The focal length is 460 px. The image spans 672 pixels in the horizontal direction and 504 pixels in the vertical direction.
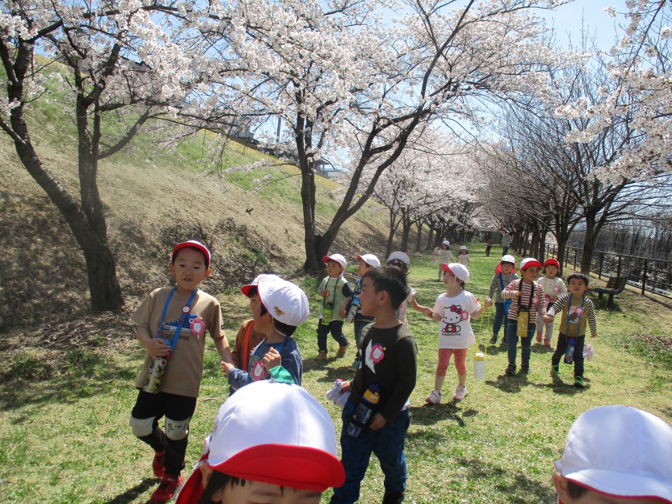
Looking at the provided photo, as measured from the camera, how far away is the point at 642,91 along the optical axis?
6.62 m

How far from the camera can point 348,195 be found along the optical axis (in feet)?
43.6

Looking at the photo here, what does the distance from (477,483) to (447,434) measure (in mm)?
805

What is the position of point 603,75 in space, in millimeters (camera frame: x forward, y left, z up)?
(11664, -6773, 4461)

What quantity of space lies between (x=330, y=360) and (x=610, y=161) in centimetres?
914

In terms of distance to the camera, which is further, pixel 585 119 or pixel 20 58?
pixel 585 119

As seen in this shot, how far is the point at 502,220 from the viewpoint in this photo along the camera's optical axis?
42781 millimetres

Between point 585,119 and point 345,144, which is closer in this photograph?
point 585,119

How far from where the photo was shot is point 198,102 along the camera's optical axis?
948cm

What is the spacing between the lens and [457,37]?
12.5m

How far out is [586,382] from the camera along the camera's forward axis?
614cm

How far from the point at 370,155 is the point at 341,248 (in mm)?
10311

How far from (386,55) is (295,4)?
300 cm

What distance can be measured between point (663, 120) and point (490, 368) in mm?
3973

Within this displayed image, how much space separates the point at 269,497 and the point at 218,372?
5000 millimetres

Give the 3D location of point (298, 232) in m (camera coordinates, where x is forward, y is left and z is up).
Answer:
(19.53, 1.59, 0.84)

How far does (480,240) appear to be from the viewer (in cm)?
7662

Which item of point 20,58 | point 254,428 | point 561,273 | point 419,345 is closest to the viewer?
point 254,428

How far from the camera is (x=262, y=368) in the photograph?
93.0 inches

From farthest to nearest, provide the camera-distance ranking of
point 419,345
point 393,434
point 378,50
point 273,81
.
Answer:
point 378,50, point 273,81, point 419,345, point 393,434

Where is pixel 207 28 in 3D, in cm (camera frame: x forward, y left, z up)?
(756, 212, 366)

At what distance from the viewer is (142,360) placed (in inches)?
238

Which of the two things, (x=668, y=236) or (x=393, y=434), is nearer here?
(x=393, y=434)
